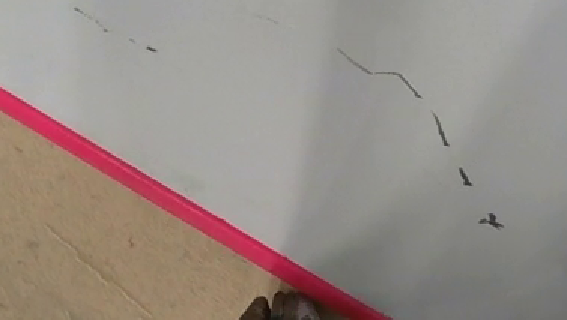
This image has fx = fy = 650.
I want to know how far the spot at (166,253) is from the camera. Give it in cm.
approximately 15.8 centimeters
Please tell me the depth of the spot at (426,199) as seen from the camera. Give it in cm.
approximately 12.5 centimeters
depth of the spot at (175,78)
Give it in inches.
approximately 5.4 inches
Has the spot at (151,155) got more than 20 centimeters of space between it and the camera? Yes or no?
no
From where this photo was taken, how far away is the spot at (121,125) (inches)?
approximately 5.8 inches
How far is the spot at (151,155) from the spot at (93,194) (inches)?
approximately 0.9 inches
